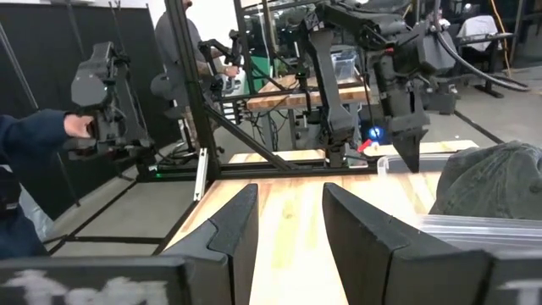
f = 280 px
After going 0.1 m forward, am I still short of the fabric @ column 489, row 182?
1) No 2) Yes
2
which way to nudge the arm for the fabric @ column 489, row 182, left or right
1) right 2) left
1
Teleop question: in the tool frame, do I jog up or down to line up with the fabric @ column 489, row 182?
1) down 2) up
1
